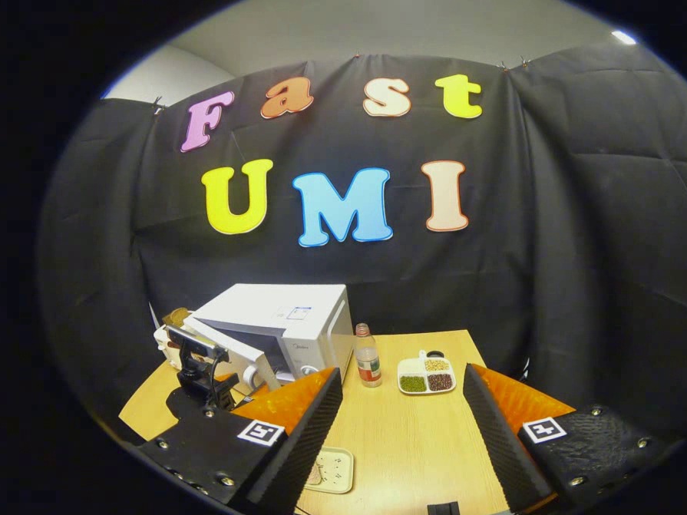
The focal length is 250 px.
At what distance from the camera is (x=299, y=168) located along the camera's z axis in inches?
32.53

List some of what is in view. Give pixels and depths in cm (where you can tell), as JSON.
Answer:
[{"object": "small black block", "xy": [444, 513]}, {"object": "microwave", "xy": [292, 317], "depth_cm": 55.8}]

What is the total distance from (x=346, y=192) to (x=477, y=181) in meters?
0.481

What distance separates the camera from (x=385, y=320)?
913 mm

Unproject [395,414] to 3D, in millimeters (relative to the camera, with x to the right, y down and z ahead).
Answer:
(97, 412, 447)

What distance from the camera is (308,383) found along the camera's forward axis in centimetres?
12.2

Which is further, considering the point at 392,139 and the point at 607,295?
the point at 392,139

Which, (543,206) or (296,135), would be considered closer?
(543,206)

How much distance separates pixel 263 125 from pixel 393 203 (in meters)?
0.629

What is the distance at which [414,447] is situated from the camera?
33.7 centimetres

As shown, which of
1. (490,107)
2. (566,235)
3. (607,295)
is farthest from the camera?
(490,107)

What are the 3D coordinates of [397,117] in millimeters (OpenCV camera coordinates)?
(165, -589, 751)

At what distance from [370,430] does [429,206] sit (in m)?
0.795

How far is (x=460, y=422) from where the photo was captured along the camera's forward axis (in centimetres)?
37.3

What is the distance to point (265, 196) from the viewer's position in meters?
0.854

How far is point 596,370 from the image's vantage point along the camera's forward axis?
32.3cm

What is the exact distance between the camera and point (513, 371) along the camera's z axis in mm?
840

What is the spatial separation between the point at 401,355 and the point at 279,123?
1027mm
